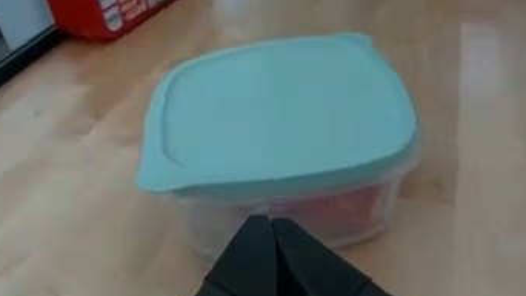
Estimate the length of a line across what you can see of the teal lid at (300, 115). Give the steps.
Actual size ≈ 15.7 cm
Endpoints: (145, 133), (411, 103)
Size in the image = √((411 − 145)² + (133 − 103)²) = 268 px
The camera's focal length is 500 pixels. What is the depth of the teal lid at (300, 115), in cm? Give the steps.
Depth = focal length × actual size ÷ size in the image = 500 × 15.7 ÷ 268 = 29.3 cm
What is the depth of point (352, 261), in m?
0.293
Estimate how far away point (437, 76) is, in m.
0.443
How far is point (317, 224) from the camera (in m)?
0.287
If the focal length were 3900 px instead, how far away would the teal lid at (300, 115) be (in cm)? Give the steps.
Depth = focal length × actual size ÷ size in the image = 3900 × 15.7 ÷ 268 = 228.5 cm
